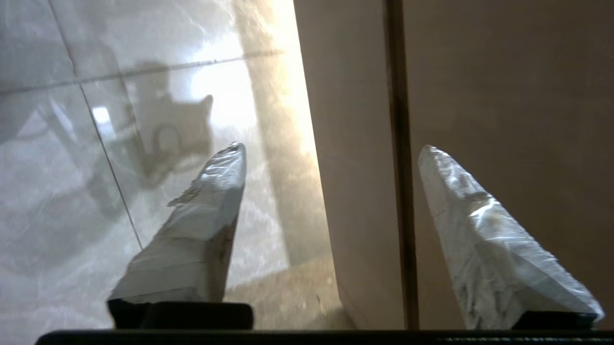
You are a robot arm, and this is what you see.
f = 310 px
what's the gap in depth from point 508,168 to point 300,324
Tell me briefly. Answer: Around 0.527 m, I think.
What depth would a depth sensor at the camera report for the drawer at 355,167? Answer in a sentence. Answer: Its depth is about 0.408 m.
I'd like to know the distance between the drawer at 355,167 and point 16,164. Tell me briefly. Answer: Looks like 0.683 m.
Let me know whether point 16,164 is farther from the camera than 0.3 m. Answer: Yes.
